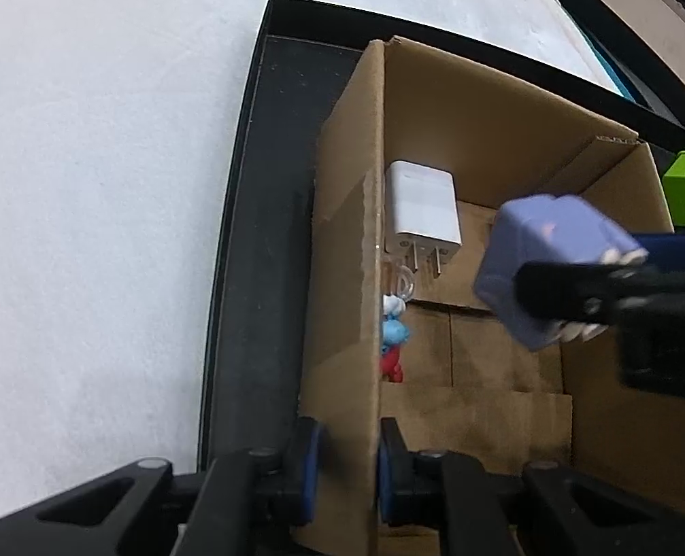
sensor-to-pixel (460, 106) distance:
225 millimetres
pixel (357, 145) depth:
186 millimetres
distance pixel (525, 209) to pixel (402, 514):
113 millimetres
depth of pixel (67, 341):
212 millimetres
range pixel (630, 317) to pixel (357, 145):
118 millimetres
